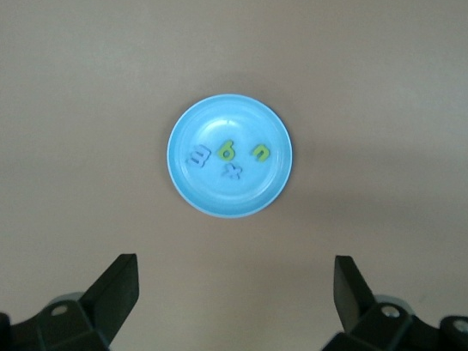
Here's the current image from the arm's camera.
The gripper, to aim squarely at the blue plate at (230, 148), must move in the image up.
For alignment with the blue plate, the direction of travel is left.
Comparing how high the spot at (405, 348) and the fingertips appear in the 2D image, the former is lower.
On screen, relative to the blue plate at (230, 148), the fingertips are lower.
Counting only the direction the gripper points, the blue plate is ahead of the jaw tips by 15.1 inches.
